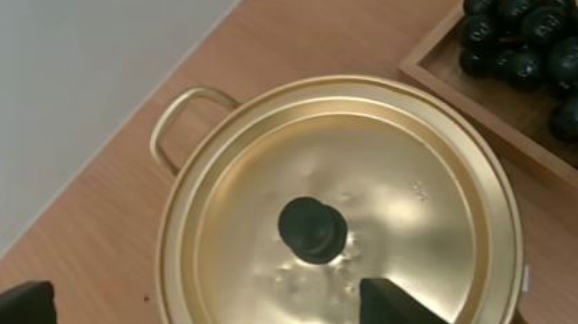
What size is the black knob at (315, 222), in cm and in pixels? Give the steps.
Physical size ≈ 2.5 cm
Edges: (298, 257), (325, 204)
Size in the image = √((325 − 298)² + (257 − 204)²) = 59 px
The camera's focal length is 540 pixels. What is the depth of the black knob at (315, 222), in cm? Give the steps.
Distance = focal length × physical size / size in the image = 540 × 2.5 / 59 = 22.9 cm
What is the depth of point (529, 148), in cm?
27.6
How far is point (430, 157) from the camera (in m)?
0.25
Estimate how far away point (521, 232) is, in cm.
21.6
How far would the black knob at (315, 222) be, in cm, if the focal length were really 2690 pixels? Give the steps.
Distance = focal length × physical size / size in the image = 2690 × 2.5 / 59 = 114.0 cm
